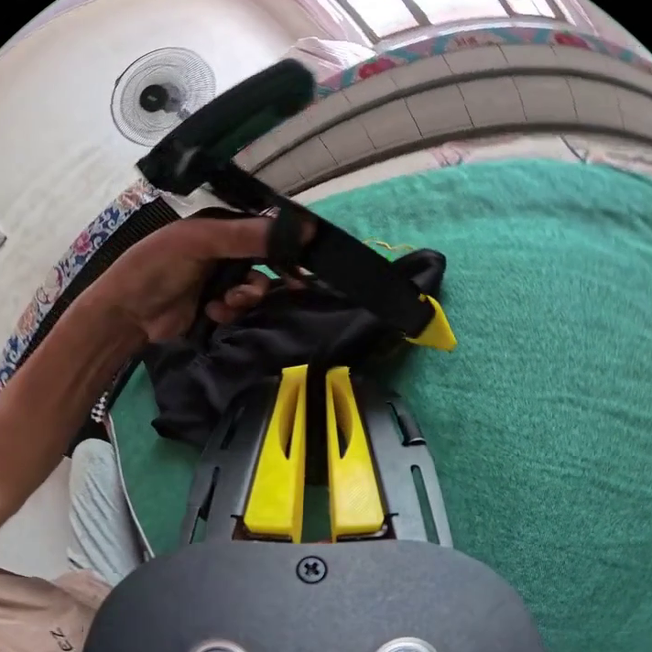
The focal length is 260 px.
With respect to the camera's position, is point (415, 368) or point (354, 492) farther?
point (415, 368)

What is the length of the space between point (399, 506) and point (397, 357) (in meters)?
0.20

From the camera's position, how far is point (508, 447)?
15.2cm

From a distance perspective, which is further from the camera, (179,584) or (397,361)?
(397,361)

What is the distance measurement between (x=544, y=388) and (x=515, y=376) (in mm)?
28

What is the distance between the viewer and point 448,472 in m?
0.16

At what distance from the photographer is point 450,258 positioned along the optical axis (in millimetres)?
298

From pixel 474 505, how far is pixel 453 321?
16.8cm

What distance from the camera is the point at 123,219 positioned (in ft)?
3.42

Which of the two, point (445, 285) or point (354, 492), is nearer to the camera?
point (354, 492)

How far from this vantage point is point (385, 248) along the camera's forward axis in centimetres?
37.9

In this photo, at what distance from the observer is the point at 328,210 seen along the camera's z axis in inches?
22.48

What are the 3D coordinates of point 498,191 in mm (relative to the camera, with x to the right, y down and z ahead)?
(267, -222, 332)

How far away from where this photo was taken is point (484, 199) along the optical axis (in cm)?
33.7

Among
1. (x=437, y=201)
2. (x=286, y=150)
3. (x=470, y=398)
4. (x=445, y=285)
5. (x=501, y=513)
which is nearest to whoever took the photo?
(x=501, y=513)

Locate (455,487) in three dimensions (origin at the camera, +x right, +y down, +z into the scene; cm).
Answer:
(10.1, 11.6, 15.4)

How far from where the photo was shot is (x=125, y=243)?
1084mm

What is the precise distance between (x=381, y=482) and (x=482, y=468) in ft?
0.49

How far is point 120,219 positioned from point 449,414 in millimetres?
1566

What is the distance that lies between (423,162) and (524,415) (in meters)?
0.65

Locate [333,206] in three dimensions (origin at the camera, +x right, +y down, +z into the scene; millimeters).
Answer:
(19, -275, 568)

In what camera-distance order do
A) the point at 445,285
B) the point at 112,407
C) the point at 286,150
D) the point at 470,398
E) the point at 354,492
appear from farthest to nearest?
the point at 286,150, the point at 112,407, the point at 445,285, the point at 470,398, the point at 354,492

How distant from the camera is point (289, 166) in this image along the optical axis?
1378mm
